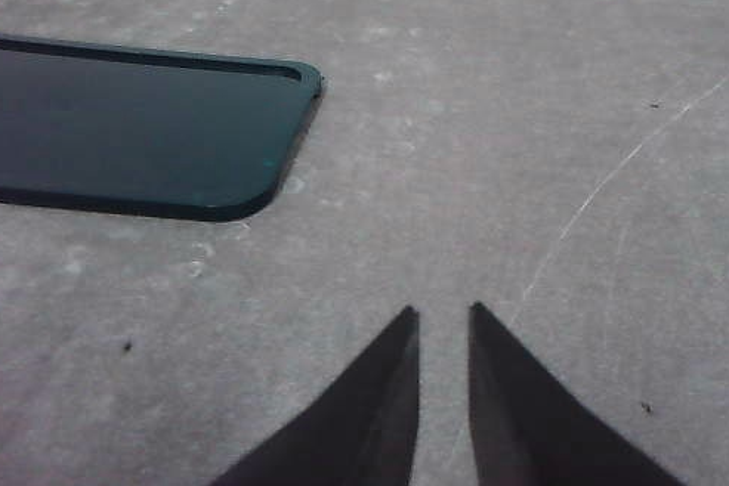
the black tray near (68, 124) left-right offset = 206 mm left
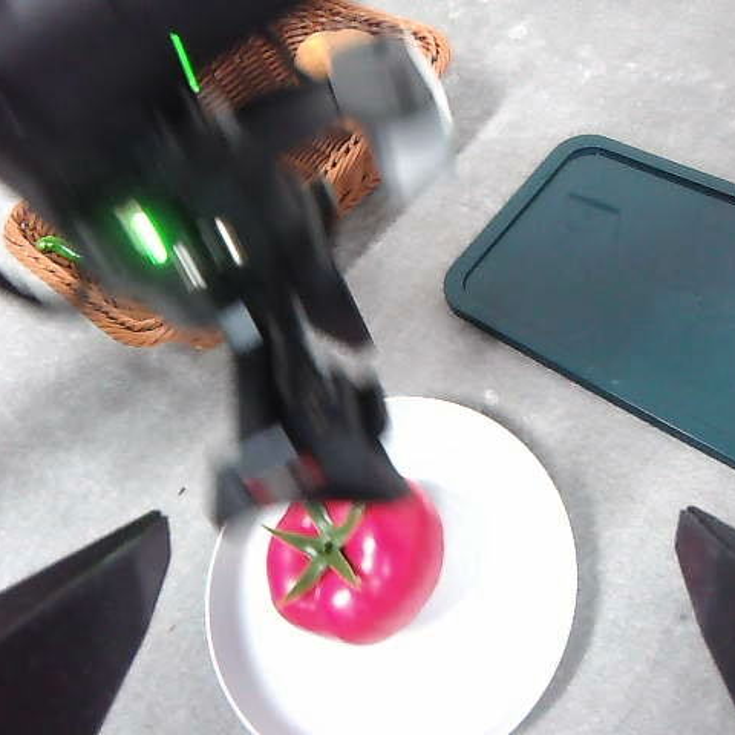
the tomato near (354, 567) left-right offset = 30 mm left
